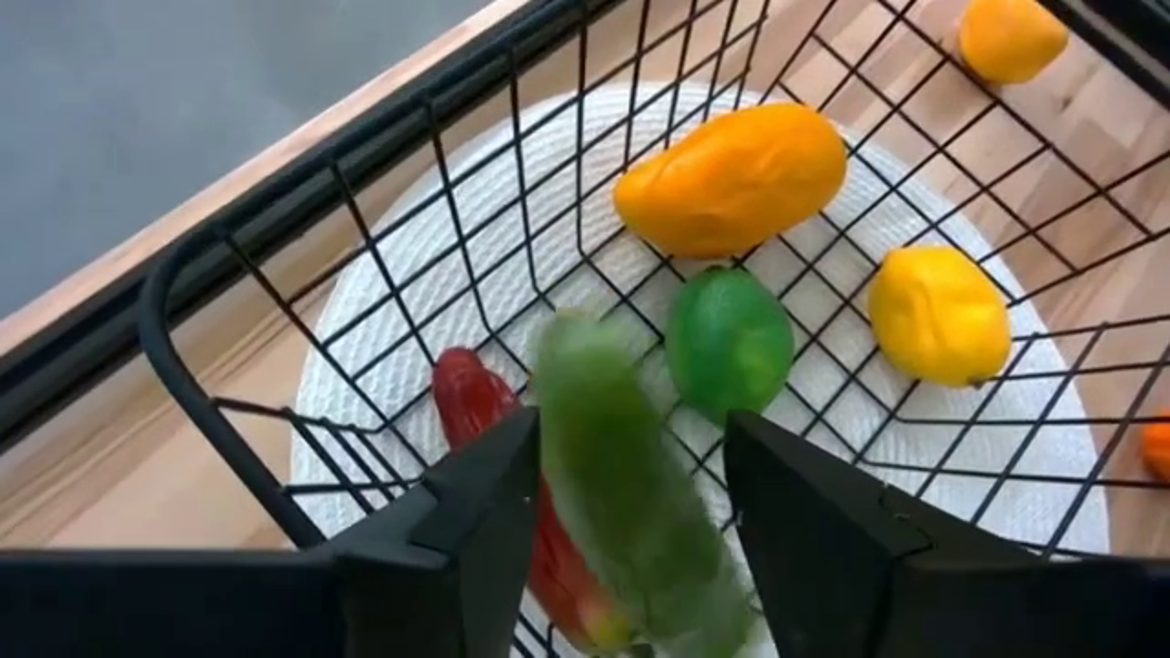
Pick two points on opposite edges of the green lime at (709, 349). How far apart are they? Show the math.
Physical size ≈ 5.3 cm
Opposite edges: (667, 367), (787, 318)
Size in the image = sqrt((787 - 667)^2 + (367 - 318)^2) = 130 px
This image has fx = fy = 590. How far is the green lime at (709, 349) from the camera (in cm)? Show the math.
Depth = focal length * physical size / size in the image = 590 * 5.3 / 130 = 24.1 cm
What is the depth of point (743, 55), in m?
0.335
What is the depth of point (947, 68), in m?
0.357
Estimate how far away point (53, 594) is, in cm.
3.4
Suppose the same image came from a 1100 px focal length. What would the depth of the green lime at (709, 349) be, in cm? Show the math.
Depth = focal length * physical size / size in the image = 1100 * 5.3 / 130 = 44.8 cm
